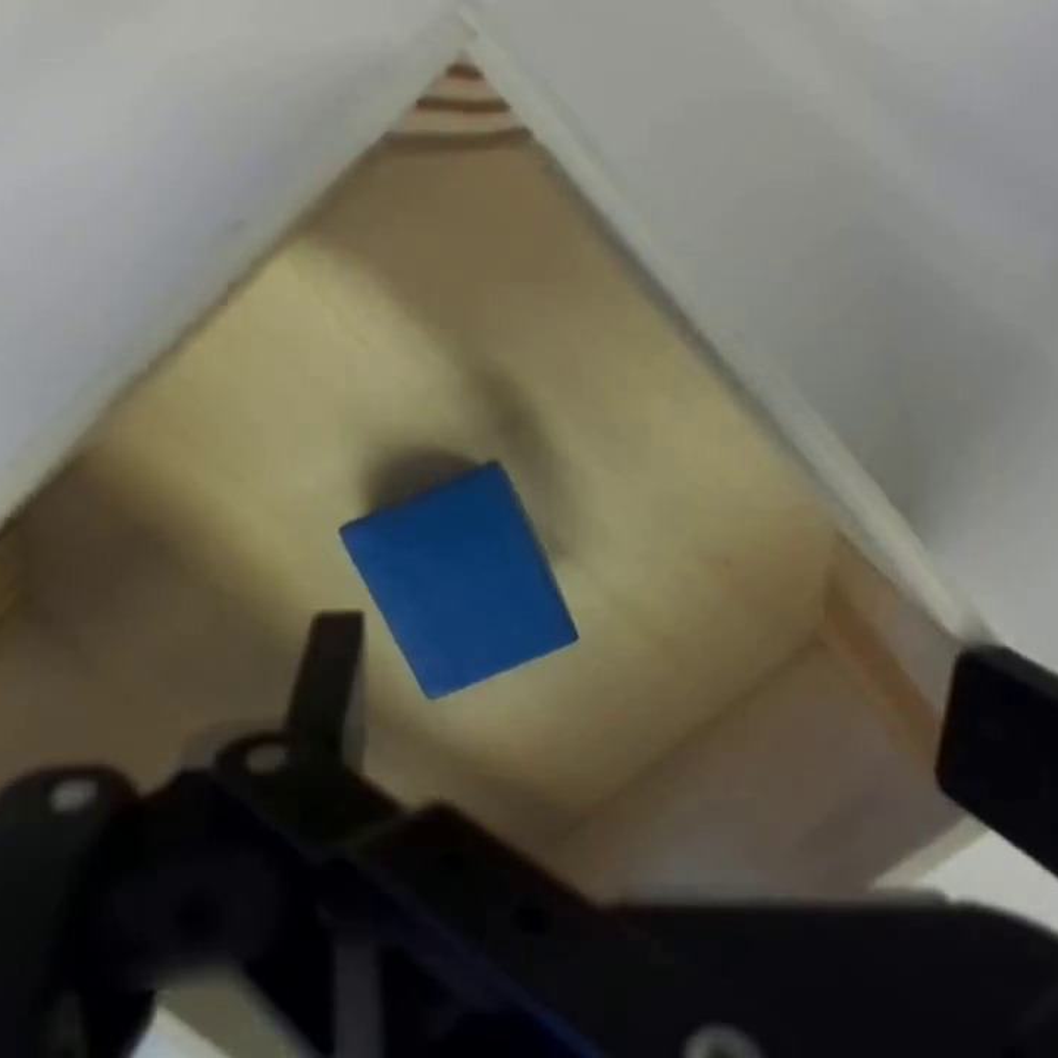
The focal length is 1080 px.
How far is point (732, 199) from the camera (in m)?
0.19
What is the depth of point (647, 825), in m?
0.21
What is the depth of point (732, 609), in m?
0.21
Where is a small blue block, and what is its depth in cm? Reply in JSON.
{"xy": [448, 556], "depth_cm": 18.2}
